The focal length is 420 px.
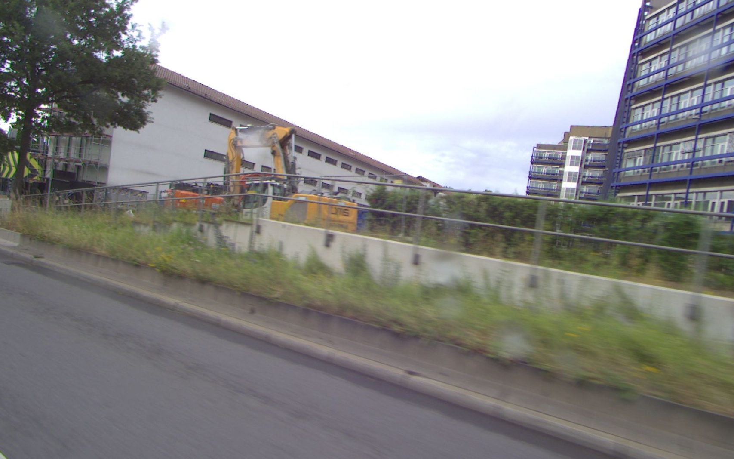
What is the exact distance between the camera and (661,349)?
4.60 meters

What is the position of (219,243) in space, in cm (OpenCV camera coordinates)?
(-295, 27, 858)

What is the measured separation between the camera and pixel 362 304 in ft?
19.8

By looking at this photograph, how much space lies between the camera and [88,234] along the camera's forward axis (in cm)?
1080

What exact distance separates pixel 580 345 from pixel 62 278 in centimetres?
941

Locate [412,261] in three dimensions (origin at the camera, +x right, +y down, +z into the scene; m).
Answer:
(0.80, 0.55, 7.50)

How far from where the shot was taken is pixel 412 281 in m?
7.14

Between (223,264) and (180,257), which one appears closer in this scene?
(223,264)

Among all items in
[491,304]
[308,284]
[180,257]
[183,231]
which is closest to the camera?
[491,304]

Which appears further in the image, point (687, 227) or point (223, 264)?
point (687, 227)

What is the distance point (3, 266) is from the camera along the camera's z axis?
917cm

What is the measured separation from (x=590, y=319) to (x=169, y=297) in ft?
21.9

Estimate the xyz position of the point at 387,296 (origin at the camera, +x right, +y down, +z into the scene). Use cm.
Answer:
(32, 102, 662)

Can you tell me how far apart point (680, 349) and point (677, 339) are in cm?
55

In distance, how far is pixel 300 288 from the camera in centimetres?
686

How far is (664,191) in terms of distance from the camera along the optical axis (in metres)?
32.8

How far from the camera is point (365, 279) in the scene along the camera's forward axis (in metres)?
7.23

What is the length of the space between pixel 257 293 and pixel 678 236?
373 inches

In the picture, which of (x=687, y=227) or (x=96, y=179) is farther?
(x=96, y=179)

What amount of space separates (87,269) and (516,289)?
880 cm

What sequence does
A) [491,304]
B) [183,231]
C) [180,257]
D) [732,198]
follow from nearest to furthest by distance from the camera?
[491,304]
[180,257]
[183,231]
[732,198]

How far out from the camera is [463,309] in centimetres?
535

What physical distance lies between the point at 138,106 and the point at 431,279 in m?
13.2
